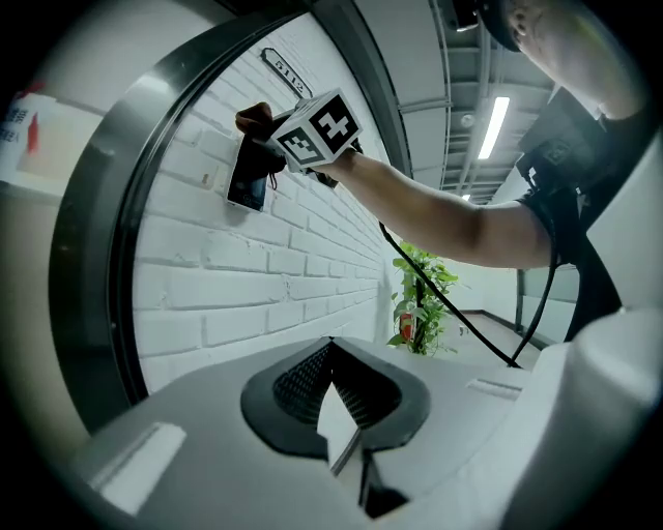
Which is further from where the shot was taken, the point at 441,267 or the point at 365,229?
the point at 441,267

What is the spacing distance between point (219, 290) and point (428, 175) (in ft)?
11.409

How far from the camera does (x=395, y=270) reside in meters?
1.871

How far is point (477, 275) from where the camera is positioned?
126.70 inches

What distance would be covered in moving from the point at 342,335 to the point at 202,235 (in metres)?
0.599

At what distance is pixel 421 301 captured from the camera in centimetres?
123.2

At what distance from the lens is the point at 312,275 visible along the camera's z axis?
1.481ft

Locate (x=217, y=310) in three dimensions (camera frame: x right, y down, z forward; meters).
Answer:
(-0.191, 0.077, 0.220)

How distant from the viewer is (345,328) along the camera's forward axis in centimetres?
64.6

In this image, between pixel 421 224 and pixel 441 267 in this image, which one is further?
pixel 441 267

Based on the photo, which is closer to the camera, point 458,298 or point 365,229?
point 365,229

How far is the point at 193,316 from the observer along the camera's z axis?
185mm

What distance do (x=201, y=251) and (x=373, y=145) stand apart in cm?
180.8

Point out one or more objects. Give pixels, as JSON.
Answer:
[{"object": "cloth", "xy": [253, 118]}]

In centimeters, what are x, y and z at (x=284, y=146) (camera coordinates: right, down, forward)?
(-6.3, -15.4, 17.2)

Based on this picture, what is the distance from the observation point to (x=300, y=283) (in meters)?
0.408

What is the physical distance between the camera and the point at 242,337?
10.06 inches

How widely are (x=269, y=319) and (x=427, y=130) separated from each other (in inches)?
103.44
